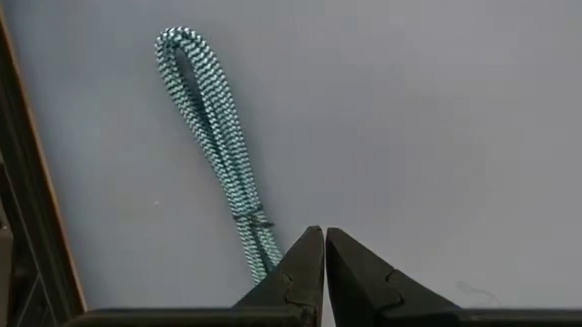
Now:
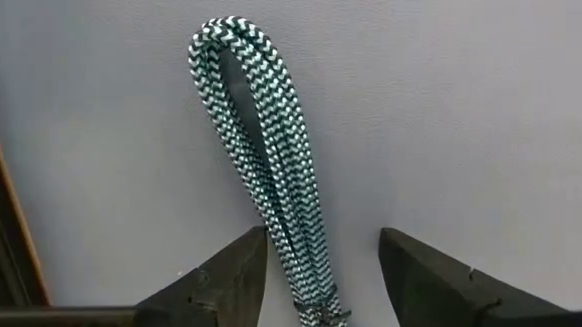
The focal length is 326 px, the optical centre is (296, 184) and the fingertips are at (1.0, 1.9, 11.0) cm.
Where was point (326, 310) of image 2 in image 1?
[255, 218]
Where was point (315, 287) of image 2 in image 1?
[248, 202]
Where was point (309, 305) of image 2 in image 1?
[242, 215]
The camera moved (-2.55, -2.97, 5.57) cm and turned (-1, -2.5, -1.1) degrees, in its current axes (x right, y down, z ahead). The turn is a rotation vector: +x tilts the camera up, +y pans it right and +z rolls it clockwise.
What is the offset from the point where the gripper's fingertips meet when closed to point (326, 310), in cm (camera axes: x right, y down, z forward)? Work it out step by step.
In image 1: (255, 218)
Lens distortion: small
Without the rotation = (255, 218) rotated by (1, 2.5, 1.1) degrees = (269, 211)
Parallax in y = 211 - 310 = -99 px
Pixels from centre = 211 - 184 = 27 px
Depth = (focal length · move down - pixels from centre · move ahead) / parallax = (326 · (-2.97) - 27 · 5.57) / (-99) = (-968.22 - 150.39) / (-99) = -1118.61 / (-99) = 11.3 cm
Right of the camera = (x - centre x) · depth / focal length = (326 - 296) · 11.3 / 326 = 1.0 cm
Down from the camera = (y - centre y) · depth / focal length = (310 - 184) · 11.3 / 326 = 4.4 cm
From the fingertips = (right, down, depth) - fingertips = (1.0, 4.4, 11.3) - (1.0, 1.9, 11.0) = (0.0, 2.5, 0.3) cm
Between the fingers? no
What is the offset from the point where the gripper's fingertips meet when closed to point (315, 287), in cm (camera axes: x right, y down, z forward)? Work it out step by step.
In image 1: (248, 202)
Lens distortion: small
Without the rotation = (248, 202) rotated by (1, 2.5, 1.1) degrees = (262, 195)
Parallax in y = 195 - 287 = -92 px
Pixels from centre = 195 - 184 = 11 px
Depth = (focal length · move down - pixels from centre · move ahead) / parallax = (326 · (-2.97) - 11 · 5.57) / (-92) = (-968.22 - 61.27) / (-92) = -1029.49 / (-92) = 11.2 cm
Right of the camera = (x - centre x) · depth / focal length = (315 - 296) · 11.2 / 326 = 0.7 cm
Down from the camera = (y - centre y) · depth / focal length = (287 - 184) · 11.2 / 326 = 3.5 cm
From the fingertips = (right, down, depth) - fingertips = (0.7, 3.5, 11.2) - (1.0, 1.9, 11.0) = (-0.3, 1.6, 0.2) cm
Between the fingers? maybe
